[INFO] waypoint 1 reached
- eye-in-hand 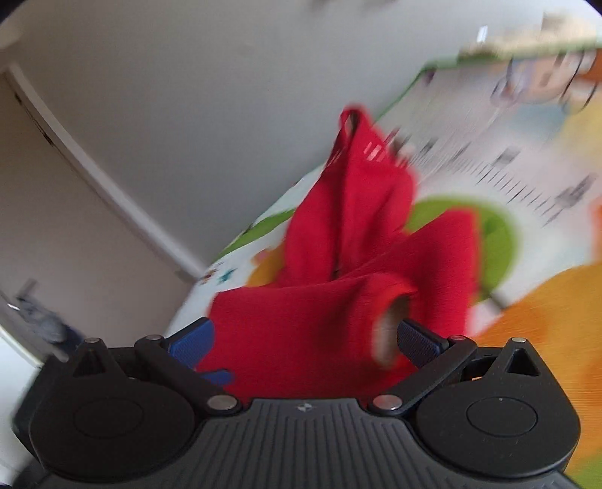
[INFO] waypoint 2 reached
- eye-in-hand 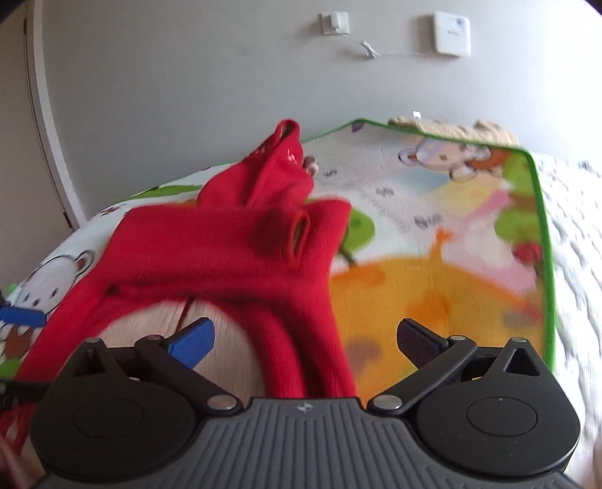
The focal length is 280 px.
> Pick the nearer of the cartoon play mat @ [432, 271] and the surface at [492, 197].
The cartoon play mat @ [432, 271]
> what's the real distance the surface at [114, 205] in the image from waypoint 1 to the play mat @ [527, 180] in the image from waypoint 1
174.1 cm
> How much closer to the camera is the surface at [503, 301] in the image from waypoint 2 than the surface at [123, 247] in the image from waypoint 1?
115.7 cm
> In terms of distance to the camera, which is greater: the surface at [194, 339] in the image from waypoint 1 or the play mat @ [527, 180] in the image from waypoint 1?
The play mat @ [527, 180] in the image from waypoint 1
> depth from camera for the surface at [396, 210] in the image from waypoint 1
27.7 cm
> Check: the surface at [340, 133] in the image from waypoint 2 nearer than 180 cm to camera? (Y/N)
Y
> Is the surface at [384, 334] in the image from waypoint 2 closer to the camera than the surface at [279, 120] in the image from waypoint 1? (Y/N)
Y
